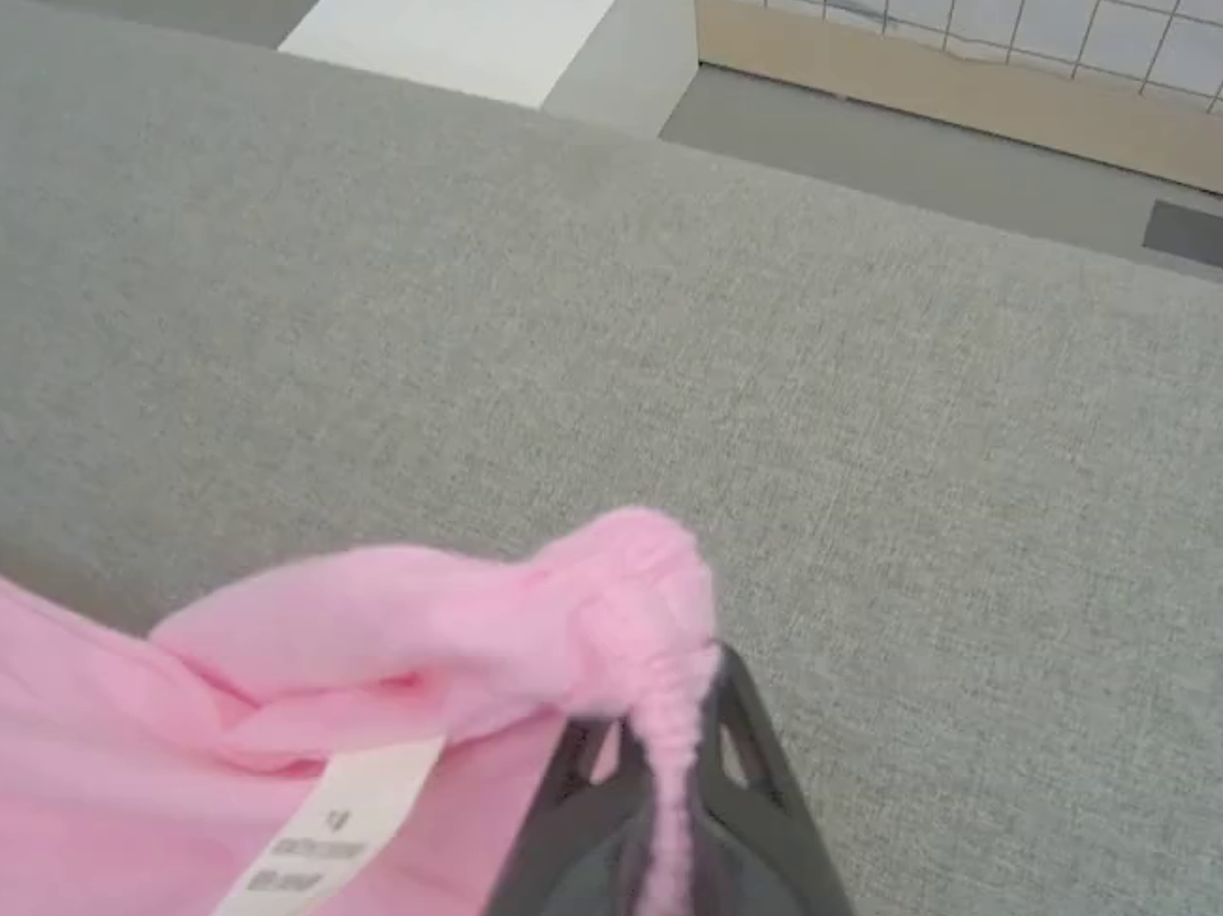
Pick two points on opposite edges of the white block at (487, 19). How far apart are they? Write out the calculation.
Physical span ≈ 30.2 cm
Endpoints: (303, 19), (693, 19)
Span in the image = 693 - 303 = 390 px
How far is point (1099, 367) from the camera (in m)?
0.247
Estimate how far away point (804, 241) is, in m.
0.274
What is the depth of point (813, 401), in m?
0.245
